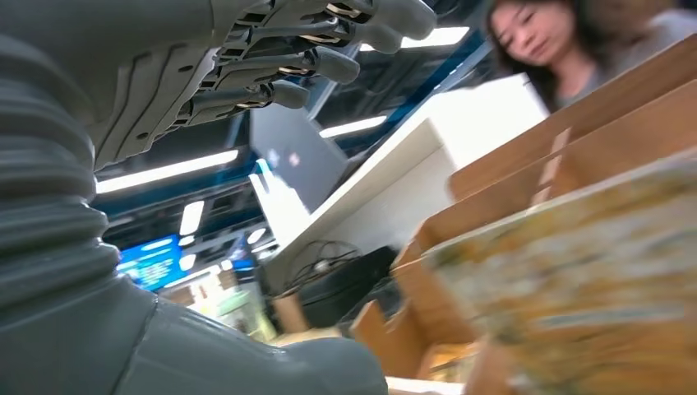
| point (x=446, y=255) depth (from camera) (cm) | 6.6 |
